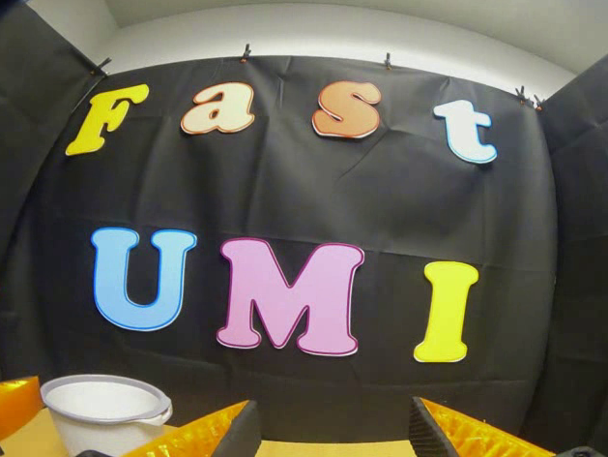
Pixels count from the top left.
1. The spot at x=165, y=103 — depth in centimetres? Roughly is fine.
~86cm
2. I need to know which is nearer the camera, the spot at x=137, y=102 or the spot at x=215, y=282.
the spot at x=215, y=282
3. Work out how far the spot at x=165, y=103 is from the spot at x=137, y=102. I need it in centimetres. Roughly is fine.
~12cm
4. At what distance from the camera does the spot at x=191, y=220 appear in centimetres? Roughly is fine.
~73cm
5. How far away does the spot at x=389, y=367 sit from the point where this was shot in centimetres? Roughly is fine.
~65cm
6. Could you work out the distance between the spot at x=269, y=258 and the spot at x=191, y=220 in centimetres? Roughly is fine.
~23cm
